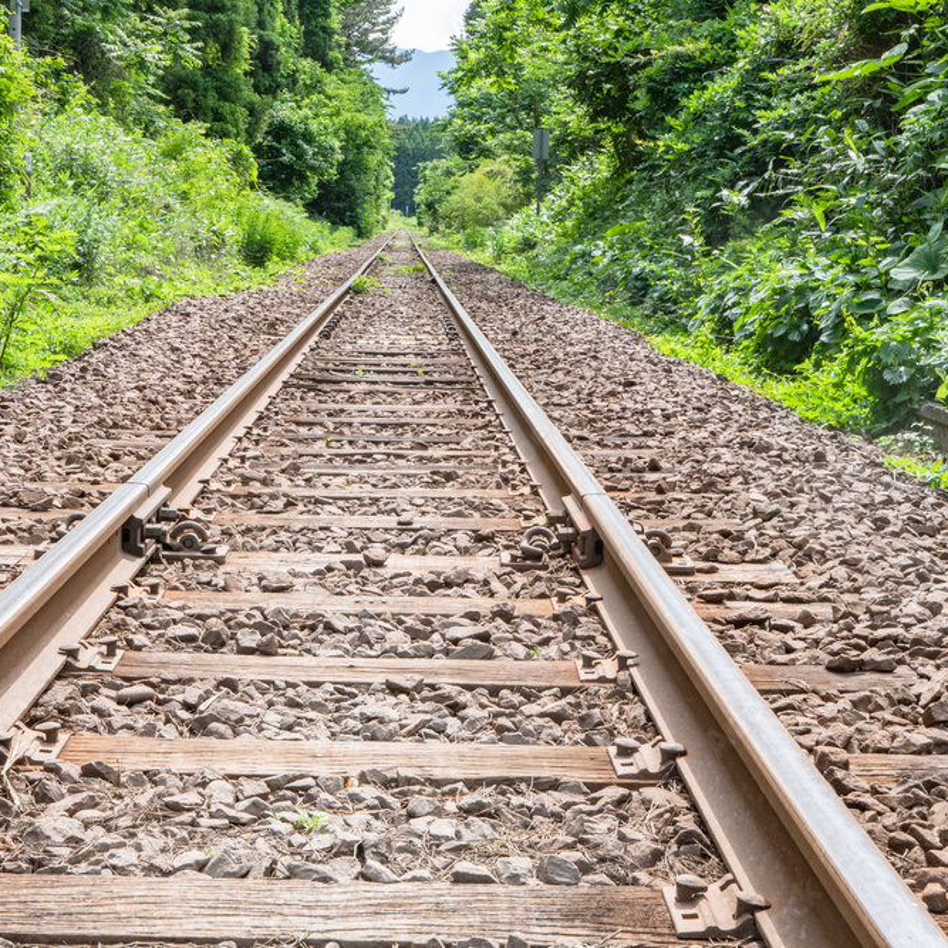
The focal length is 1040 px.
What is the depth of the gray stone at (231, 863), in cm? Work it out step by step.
Edge pixels: (208, 861), (258, 861)
Actual span ≈ 9.0 cm
Span in the image = 258 - 208 = 50 px
Depth = focal length × actual span / span in the image = 1040 × 9.0 / 50 = 187.2 cm
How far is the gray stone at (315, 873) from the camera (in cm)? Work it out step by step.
Edge pixels: (286, 869), (335, 876)
Actual span ≈ 9.1 cm
Span in the image = √((335 - 286)² + (876 - 869)²) = 49 px
Depth = focal length × actual span / span in the image = 1040 × 9.1 / 49 = 193.1 cm
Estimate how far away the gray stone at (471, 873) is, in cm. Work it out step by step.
Edge pixels: (449, 876), (495, 876)
Actual span ≈ 8.2 cm
Span in the image = 495 - 449 = 46 px
Depth = focal length × actual span / span in the image = 1040 × 8.2 / 46 = 185.4 cm
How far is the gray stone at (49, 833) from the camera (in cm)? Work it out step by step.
Edge pixels: (21, 835), (85, 833)
Actual span ≈ 12.0 cm
Span in the image = √((85 - 21)² + (835 - 833)²) = 64 px
Depth = focal length × actual span / span in the image = 1040 × 12.0 / 64 = 195.0 cm
